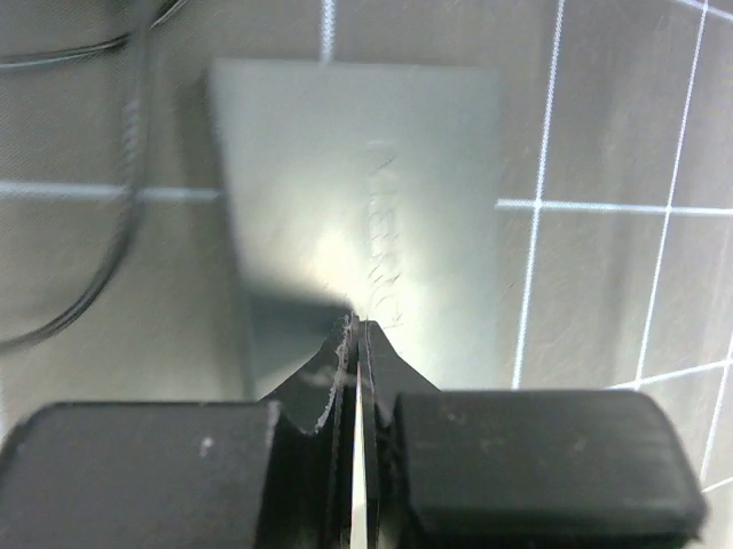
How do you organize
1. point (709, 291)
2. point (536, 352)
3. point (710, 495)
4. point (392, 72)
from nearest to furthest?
point (710, 495) < point (392, 72) < point (536, 352) < point (709, 291)

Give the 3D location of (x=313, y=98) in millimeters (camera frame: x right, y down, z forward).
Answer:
(-19, -63, 158)

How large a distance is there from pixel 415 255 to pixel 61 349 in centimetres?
12.9

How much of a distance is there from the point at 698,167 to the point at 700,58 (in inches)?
2.35

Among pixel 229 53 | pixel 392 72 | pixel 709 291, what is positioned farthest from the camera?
pixel 709 291

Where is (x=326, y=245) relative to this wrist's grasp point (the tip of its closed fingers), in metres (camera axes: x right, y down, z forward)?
(-0.012, -0.030, 0.020)

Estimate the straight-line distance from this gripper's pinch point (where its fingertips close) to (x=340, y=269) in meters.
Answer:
0.033

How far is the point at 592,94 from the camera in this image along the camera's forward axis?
0.217 meters

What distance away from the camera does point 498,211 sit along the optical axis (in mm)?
204

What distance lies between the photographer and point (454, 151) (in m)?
0.187

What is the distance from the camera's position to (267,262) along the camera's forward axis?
161 millimetres

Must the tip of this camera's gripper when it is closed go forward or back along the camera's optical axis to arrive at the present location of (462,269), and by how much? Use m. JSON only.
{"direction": "forward", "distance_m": 0.050}

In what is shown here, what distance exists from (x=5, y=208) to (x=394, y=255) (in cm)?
12.8

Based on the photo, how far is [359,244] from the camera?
6.85 inches

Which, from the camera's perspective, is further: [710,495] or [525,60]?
[525,60]

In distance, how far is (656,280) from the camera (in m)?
0.268

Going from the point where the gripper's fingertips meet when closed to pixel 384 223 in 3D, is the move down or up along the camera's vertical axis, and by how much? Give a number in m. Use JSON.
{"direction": "up", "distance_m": 0.039}

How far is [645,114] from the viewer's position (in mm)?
235

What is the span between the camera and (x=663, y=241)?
263mm

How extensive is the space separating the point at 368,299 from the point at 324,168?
0.177 ft

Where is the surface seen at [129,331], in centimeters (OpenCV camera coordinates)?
(-7.9, 1.8, 14.8)

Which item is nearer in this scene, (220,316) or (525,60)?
(220,316)

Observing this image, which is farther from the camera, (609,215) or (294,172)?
(609,215)

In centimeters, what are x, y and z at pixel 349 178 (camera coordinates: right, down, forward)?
(-0.7, -3.7, 16.8)

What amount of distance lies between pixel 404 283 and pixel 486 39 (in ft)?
0.350

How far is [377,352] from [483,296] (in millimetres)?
109

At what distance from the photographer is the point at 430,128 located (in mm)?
179
